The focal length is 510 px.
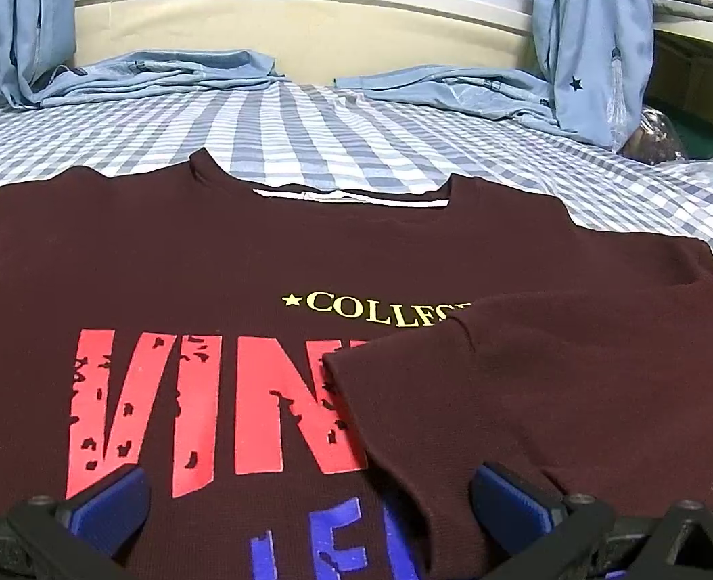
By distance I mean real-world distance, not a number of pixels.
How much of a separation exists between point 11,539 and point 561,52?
126.5 cm

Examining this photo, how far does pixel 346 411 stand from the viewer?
0.181 m

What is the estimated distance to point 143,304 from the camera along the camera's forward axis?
0.722 feet

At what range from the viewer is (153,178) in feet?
1.164

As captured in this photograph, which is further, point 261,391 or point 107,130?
point 107,130

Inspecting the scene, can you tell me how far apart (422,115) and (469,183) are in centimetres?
52.9

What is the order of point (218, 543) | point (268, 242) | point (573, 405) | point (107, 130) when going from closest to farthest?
point (218, 543)
point (573, 405)
point (268, 242)
point (107, 130)

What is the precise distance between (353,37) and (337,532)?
1.251m

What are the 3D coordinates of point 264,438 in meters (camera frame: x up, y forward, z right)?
(-0.050, 0.164, -0.031)

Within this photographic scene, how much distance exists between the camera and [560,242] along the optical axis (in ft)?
1.177

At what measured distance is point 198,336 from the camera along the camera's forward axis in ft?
0.678

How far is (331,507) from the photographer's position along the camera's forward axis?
0.143 meters

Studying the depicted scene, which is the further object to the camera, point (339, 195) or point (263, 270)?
point (339, 195)

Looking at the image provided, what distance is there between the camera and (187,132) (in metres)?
0.599

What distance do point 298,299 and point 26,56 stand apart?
999 millimetres

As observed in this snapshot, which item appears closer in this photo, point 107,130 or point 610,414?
point 610,414

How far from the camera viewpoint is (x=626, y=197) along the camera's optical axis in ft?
1.987

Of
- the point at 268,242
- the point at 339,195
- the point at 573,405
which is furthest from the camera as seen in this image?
the point at 339,195

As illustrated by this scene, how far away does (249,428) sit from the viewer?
0.167 m

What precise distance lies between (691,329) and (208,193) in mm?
334

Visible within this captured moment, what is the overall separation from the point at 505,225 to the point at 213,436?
11.23 inches

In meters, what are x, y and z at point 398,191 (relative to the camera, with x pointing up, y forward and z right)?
(0.090, 0.448, 0.039)

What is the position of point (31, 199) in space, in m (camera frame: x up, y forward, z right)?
(0.071, 0.297, -0.225)
